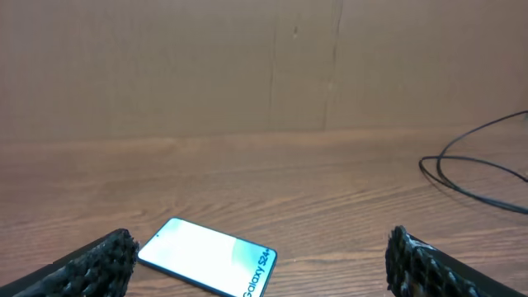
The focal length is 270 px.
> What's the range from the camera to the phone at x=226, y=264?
31.0 centimetres, roughly.
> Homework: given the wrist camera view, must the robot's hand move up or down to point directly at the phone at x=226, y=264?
Down from the camera's view.
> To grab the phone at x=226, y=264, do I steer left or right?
Left.
